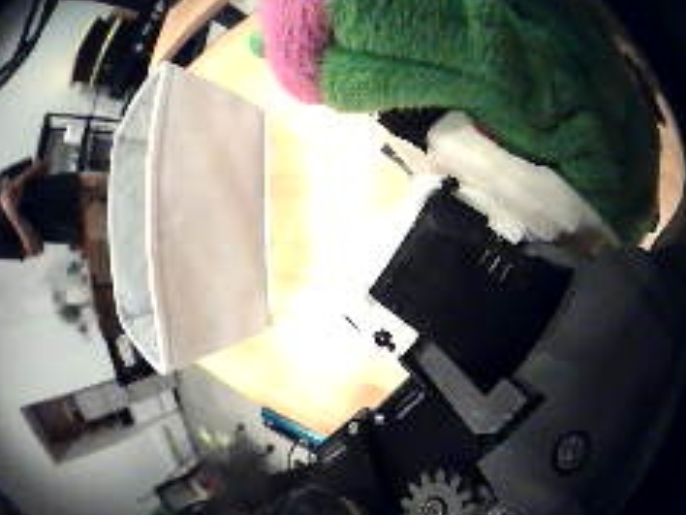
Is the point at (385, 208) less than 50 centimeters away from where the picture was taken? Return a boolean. true
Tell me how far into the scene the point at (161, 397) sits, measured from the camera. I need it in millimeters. ~1992 millimeters
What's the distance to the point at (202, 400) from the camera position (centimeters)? ~192 centimeters
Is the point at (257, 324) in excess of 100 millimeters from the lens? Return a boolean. true
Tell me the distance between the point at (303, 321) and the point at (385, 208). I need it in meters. ~0.17 meters
